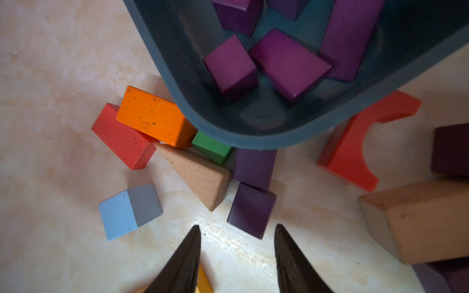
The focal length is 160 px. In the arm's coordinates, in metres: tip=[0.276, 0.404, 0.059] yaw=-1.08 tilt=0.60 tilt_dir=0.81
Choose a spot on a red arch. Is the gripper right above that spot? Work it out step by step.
Red arch: pixel (355, 142)
Spot straight below the gripper: (244, 218)
Gap right in the image: about 0.070 m
Gap up in the image: about 0.051 m
Image right, in the arm's axes = (cos(yaw), sin(yaw)) = (cos(-1.08), sin(-1.08)) = (0.471, -0.882)
Image up, in the arm's axes = (-sin(yaw), cos(yaw)) = (0.882, 0.471)
Move = gap right * image right + gap up * image up = 0.070 * (0.471, -0.882) + 0.051 * (0.882, 0.471) = (0.078, -0.038) m
New position = tip + move = (0.276, 0.404) + (0.078, -0.038) = (0.354, 0.366) m
Distance to move = sqrt(0.078^2 + (-0.038)^2) = 0.087 m
Lined up (within 0.02 m)? 0.087 >= 0.02, so no
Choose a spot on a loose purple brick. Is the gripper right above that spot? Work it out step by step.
Loose purple brick: pixel (251, 210)
Spot straight below the gripper: (244, 218)
Gap right in the image: about 0.005 m
Gap up in the image: about 0.005 m
Image right, in the arm's axes = (cos(yaw), sin(yaw)) = (cos(-1.08), sin(-1.08)) = (0.471, -0.882)
Image up, in the arm's axes = (-sin(yaw), cos(yaw)) = (0.882, 0.471)
Move = gap right * image right + gap up * image up = 0.005 * (0.471, -0.882) + 0.005 * (0.882, 0.471) = (0.007, -0.002) m
New position = tip + move = (0.276, 0.404) + (0.007, -0.002) = (0.283, 0.402) m
Distance to move = sqrt(0.007^2 + (-0.002)^2) = 0.007 m
Lined up (within 0.02 m)? 0.007 < 0.02, so yes
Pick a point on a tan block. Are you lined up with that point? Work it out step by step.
Tan block: pixel (418, 218)
Spot straight below the gripper: (244, 218)
Gap right in the image: about 0.099 m
Gap up in the image: about 0.012 m
Image right, in the arm's axes = (cos(yaw), sin(yaw)) = (cos(-1.08), sin(-1.08)) = (0.471, -0.882)
Image up, in the arm's axes = (-sin(yaw), cos(yaw)) = (0.882, 0.471)
Move = gap right * image right + gap up * image up = 0.099 * (0.471, -0.882) + 0.012 * (0.882, 0.471) = (0.057, -0.082) m
New position = tip + move = (0.276, 0.404) + (0.057, -0.082) = (0.333, 0.322) m
Distance to move = sqrt(0.057^2 + (-0.082)^2) = 0.100 m
Lined up (within 0.02 m)? 0.100 >= 0.02, so no
